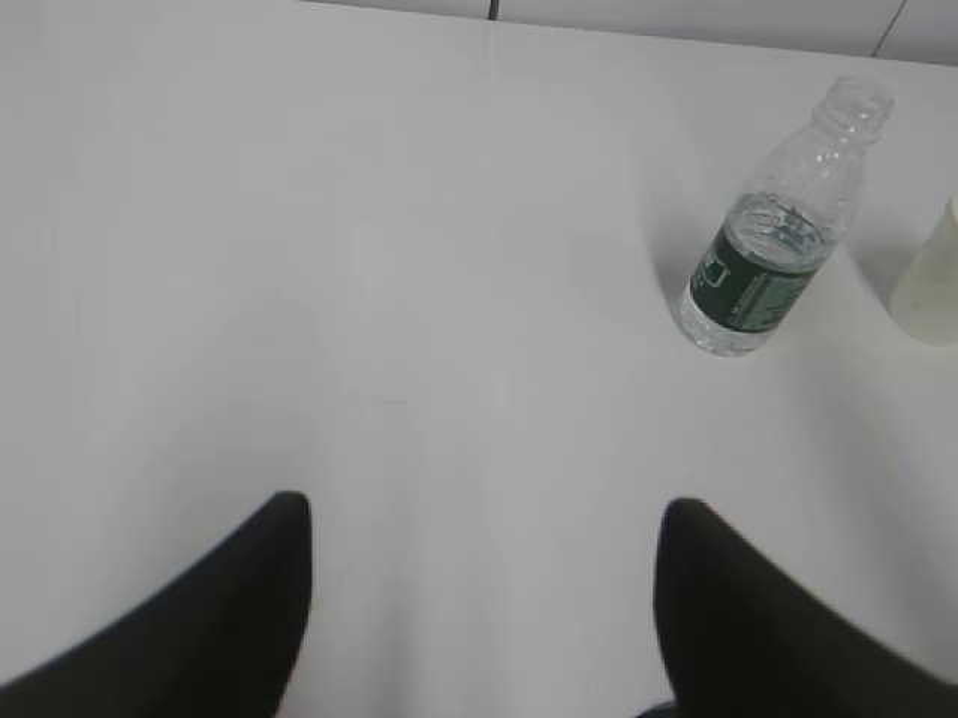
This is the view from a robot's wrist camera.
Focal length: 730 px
From where this photo was taken, how far away is the bottle at [764, 255]?
A) 75.6 cm
B) 154.3 cm
C) 37.1 cm
D) 18.2 cm
C
Q: lateral offset of the bottle at [764, 255] from the end effector's fingertips.
A) left: 13.9 cm
B) right: 13.9 cm
B
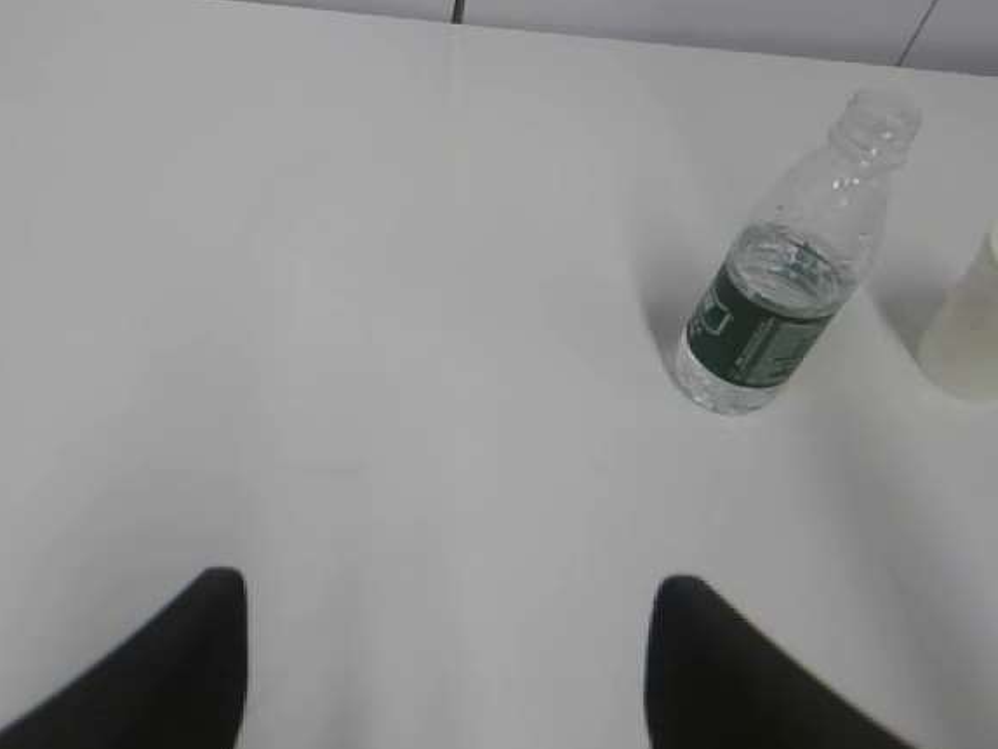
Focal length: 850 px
From where this photo was taken, how far away is the bottle at [767, 292]?
A) 18.3 cm
B) 37.3 cm
B
Q: lateral offset of the bottle at [767, 292] from the end effector's fingertips.
A) left: 13.7 cm
B) right: 13.7 cm
B
